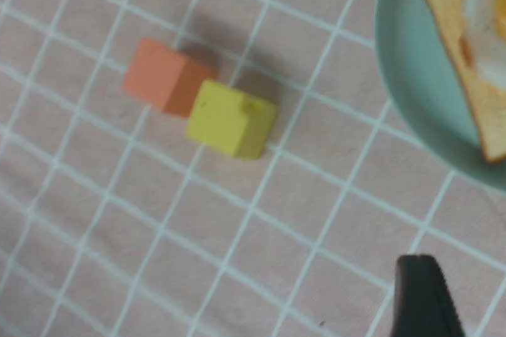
How much distance lies between the yellow block @ column 231, row 120 and the orange block @ column 164, row 77, point to point? 2.0 in.
How wide is the yellow block @ column 231, row 120, so I know how far to open the claw? 1.8 in.
Where along the depth axis is the yellow block @ column 231, row 120, counting from the camera? 12.4 in.
